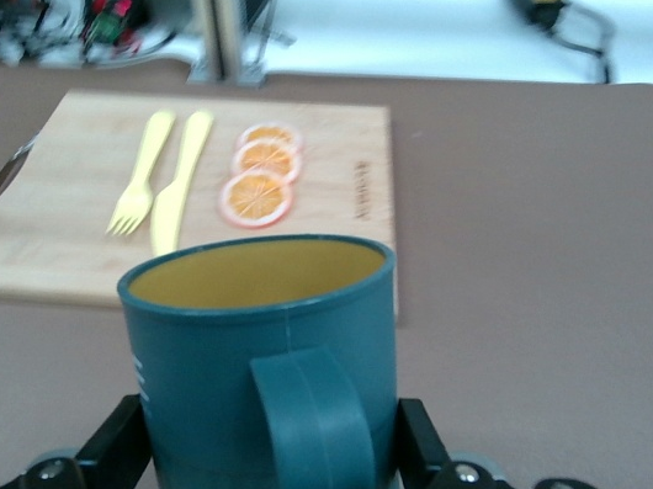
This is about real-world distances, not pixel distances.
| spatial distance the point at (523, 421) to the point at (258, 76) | 42 cm |
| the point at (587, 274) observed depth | 37 cm |
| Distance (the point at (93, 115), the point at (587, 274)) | 46 cm |
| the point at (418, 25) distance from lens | 64 cm |
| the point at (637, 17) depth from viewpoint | 67 cm |
